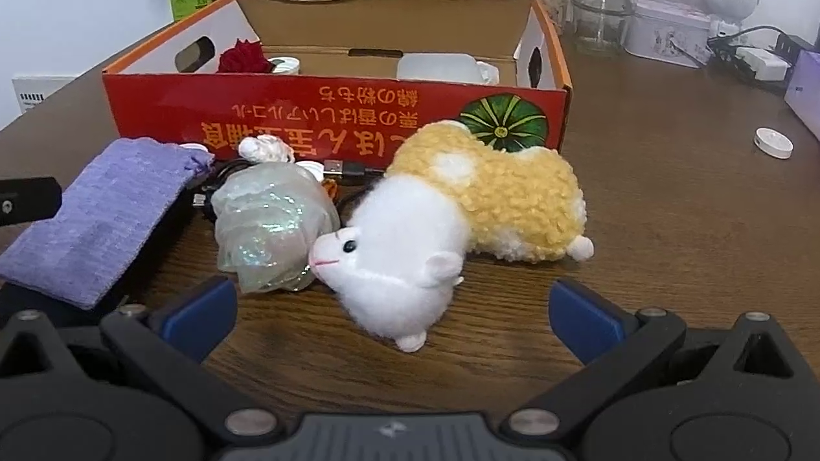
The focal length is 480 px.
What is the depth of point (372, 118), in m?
0.293
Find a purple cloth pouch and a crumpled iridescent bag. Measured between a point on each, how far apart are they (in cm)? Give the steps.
Purple cloth pouch: at (109, 212), depth ~ 23.9 cm
Crumpled iridescent bag: at (271, 218), depth ~ 20.9 cm
Offset across the image ~ 10.7 cm
Depth offset = 23.9 - 20.9 = 3.0 cm
Straight-line distance = sqrt(offset across the image**2 + depth offset**2) = sqrt(10.7**2 + 3.0**2) = 11.1 cm
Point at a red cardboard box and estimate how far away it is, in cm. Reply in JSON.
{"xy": [330, 114], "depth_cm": 29.6}
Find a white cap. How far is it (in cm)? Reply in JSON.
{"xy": [773, 144], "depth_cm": 33.3}
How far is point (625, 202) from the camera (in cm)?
29.0
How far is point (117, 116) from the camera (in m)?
0.331
